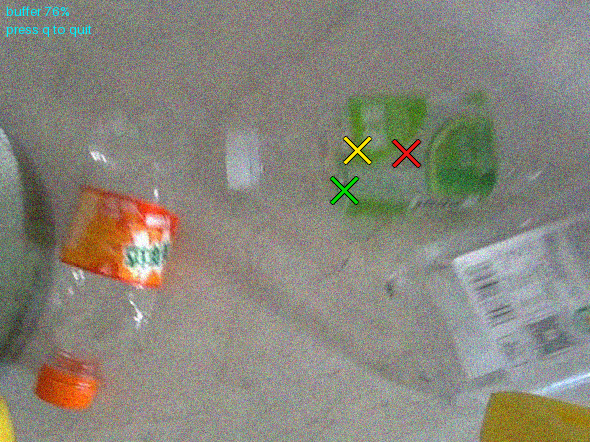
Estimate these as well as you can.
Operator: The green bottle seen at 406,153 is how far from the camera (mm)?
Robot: 265 millimeters.
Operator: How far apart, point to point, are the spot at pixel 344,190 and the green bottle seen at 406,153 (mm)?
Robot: 35 millimeters.
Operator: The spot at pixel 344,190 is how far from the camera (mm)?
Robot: 268 millimeters.
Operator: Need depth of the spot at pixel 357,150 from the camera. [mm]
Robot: 265 millimeters.
